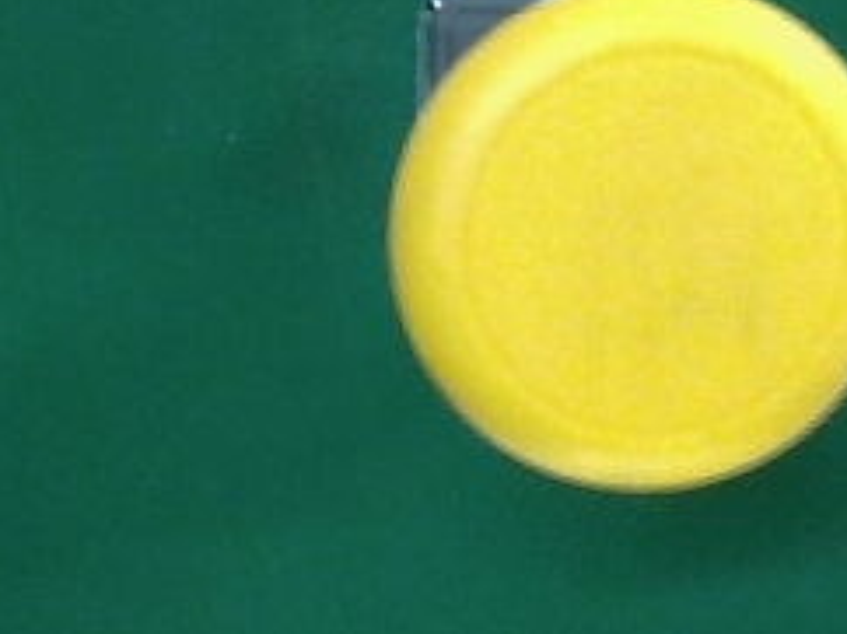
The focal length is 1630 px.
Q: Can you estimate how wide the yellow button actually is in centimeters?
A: approximately 4.5 cm
